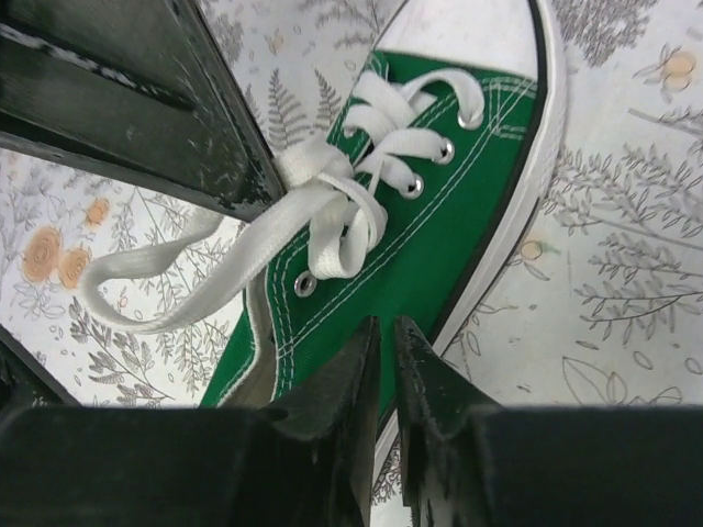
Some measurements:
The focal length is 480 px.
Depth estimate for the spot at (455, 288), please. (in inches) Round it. 7 inches
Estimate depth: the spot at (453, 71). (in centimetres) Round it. 17 centimetres
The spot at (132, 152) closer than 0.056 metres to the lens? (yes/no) no
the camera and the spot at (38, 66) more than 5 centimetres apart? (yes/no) yes
